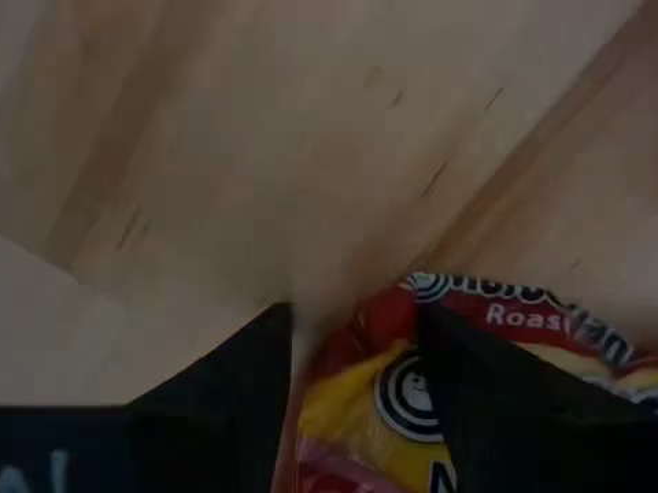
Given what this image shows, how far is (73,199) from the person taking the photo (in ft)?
0.302

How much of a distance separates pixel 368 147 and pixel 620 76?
5.4 centimetres

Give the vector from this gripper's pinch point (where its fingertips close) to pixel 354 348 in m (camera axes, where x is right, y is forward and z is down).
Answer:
(-0.003, -0.009, 0.003)

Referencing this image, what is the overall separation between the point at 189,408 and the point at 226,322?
4.7cm

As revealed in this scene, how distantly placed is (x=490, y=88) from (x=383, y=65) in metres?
0.023

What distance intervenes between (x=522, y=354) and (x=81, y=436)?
68mm

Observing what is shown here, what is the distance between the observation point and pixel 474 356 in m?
0.076

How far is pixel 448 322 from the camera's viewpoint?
91 mm

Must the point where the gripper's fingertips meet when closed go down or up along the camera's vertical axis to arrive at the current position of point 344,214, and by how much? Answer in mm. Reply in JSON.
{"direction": "up", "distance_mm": 27}

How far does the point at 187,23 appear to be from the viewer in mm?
82

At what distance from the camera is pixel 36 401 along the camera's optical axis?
0.108 metres

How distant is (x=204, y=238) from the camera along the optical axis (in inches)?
3.82

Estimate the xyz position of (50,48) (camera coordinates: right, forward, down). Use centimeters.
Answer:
(-5.2, 8.2, -3.7)

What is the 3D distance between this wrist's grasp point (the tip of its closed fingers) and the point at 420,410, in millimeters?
24

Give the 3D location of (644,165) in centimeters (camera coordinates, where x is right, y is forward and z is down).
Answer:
(7.0, 9.8, -1.8)

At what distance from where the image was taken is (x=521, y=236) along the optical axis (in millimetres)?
102

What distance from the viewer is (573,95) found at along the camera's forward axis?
3.62 inches

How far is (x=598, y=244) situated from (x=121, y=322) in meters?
0.113

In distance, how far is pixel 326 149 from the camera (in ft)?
0.303

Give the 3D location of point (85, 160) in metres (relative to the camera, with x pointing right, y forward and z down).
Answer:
(-0.050, 0.090, -0.017)

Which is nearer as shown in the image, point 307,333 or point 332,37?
point 332,37

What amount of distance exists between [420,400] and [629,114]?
75mm

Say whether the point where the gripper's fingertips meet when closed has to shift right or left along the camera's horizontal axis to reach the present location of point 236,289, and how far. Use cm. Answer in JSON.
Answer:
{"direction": "left", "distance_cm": 3.0}
